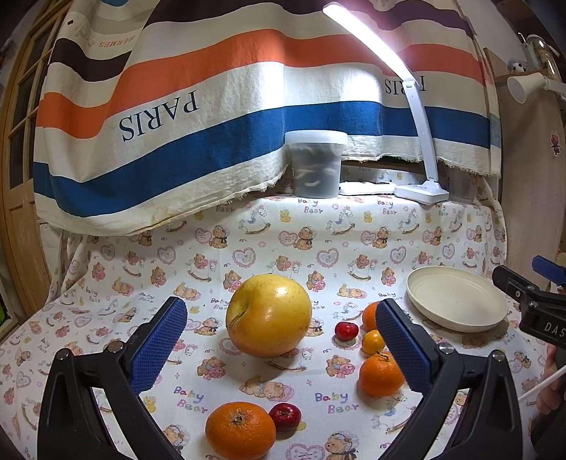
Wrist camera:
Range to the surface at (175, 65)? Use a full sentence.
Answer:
From the lens, the surface at (175, 65) is about 232 mm away.
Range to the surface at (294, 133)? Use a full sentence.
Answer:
From the lens, the surface at (294, 133) is about 319 mm away.
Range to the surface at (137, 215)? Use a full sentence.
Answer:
From the lens, the surface at (137, 215) is about 265 mm away.
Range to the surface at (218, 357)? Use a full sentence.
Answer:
From the lens, the surface at (218, 357) is about 207 mm away.
